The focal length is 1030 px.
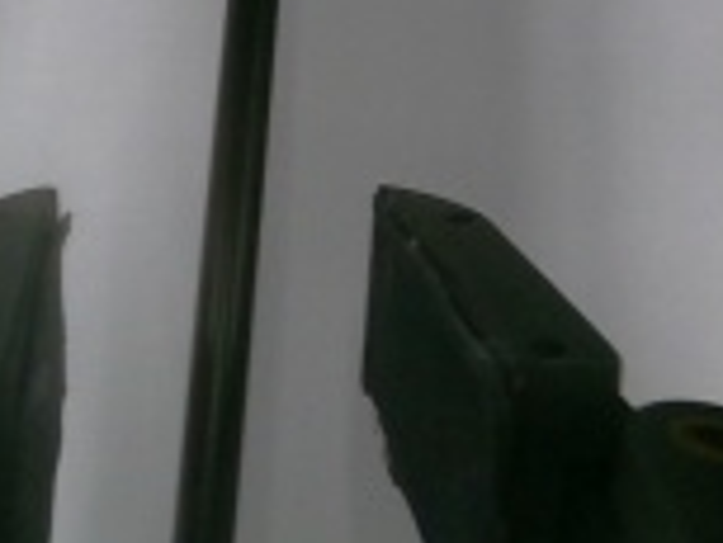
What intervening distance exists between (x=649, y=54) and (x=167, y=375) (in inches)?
4.11

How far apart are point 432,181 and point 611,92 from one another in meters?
0.038

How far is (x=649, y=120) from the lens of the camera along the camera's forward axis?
0.195 meters

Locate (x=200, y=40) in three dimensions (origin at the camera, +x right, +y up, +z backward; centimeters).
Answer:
(-2.7, 3.9, -17.1)

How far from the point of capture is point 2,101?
158 millimetres

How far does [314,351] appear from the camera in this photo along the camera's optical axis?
16.8cm

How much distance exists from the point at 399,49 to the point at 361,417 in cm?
6.4

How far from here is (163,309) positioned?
0.161 m

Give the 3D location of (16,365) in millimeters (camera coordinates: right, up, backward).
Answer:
(-26, -7, -75)

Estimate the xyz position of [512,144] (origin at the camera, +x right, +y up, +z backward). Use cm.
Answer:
(2.5, 2.2, -18.5)

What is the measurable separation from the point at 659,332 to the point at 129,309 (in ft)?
0.291

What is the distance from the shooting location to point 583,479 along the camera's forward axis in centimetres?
8.0

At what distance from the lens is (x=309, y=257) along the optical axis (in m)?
0.171

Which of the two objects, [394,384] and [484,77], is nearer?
[394,384]

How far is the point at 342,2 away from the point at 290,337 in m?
0.060

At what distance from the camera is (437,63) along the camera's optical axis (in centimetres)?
18.4

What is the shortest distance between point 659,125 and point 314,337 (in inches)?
2.92

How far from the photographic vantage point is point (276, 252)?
169mm

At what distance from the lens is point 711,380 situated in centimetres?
18.8

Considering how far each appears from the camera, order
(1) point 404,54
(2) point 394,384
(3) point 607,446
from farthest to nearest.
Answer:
(1) point 404,54 > (2) point 394,384 > (3) point 607,446

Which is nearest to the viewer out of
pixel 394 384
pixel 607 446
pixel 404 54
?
pixel 607 446

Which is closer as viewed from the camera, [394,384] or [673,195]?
[394,384]
